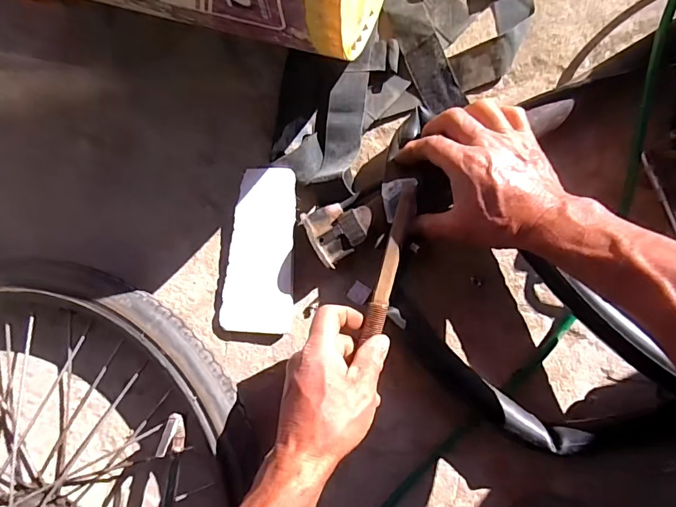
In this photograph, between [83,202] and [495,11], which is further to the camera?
[83,202]

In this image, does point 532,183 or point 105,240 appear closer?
point 532,183

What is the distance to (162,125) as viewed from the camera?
1.646ft

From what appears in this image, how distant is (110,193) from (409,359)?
1.256ft

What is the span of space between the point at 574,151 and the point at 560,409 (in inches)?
9.93

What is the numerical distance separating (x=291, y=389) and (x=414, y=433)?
0.529 feet

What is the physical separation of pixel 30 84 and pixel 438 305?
0.554 m

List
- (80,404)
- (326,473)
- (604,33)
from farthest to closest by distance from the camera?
1. (80,404)
2. (604,33)
3. (326,473)

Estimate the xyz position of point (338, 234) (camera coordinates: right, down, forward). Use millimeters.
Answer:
(0, -18, 420)

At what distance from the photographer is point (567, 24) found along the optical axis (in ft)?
1.428

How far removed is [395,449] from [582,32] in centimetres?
46.1

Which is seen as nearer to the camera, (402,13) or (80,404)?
(402,13)

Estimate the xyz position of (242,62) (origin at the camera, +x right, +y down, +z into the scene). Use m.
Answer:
(-0.107, -0.215, 0.488)

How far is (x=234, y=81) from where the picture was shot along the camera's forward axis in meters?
0.489

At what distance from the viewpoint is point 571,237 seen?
12.37 inches

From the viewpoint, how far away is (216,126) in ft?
1.610

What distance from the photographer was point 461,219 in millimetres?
370

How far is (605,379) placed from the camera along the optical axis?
416 millimetres

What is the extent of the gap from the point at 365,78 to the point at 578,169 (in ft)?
0.758

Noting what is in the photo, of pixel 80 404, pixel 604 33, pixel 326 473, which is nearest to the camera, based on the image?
pixel 326 473

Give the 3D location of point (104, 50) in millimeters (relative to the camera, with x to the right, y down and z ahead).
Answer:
(-276, -241, 513)

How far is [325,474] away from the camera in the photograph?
12.46 inches

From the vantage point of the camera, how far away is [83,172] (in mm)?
501
